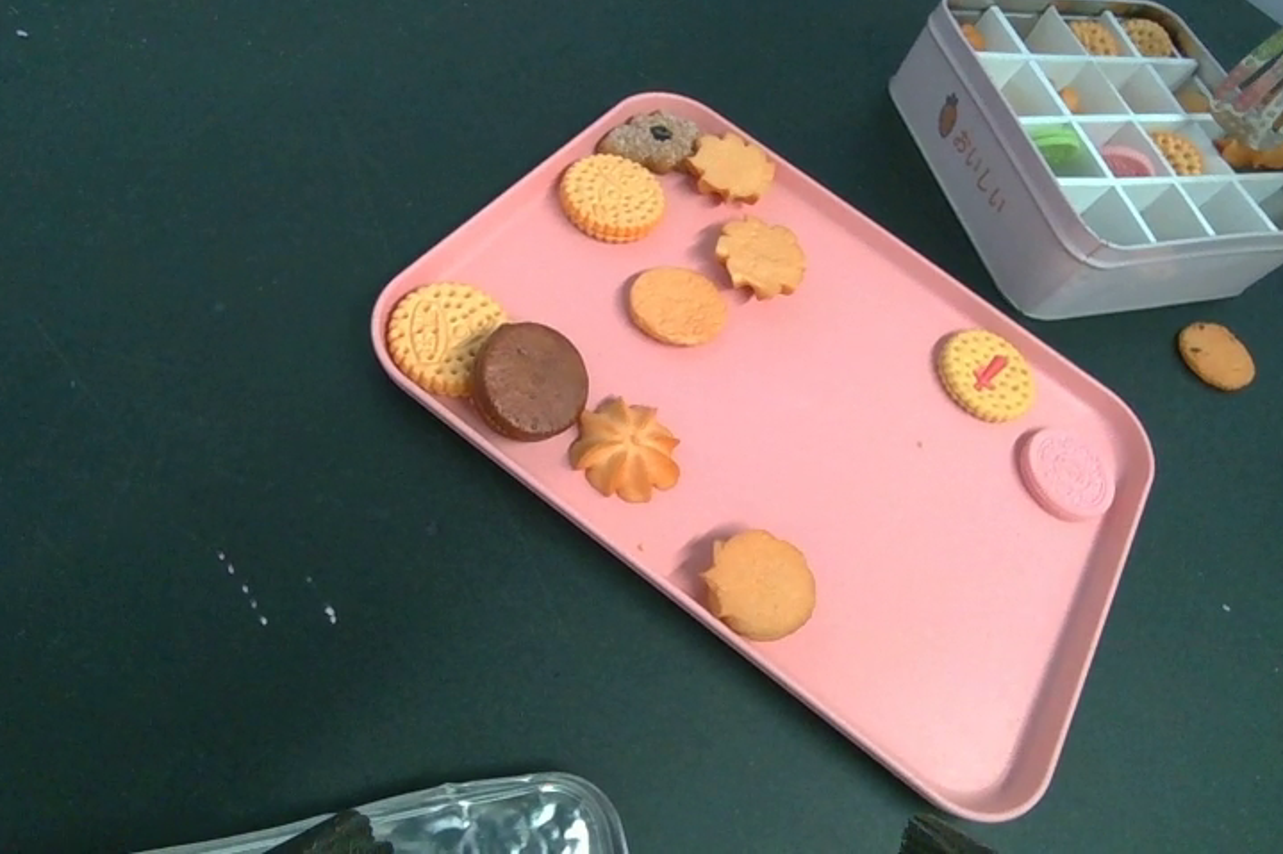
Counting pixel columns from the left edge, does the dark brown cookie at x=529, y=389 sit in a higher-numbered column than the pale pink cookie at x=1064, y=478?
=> no
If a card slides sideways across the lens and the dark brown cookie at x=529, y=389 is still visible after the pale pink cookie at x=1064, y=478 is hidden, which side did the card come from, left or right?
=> right
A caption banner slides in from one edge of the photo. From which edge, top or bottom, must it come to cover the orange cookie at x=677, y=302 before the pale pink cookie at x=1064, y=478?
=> top
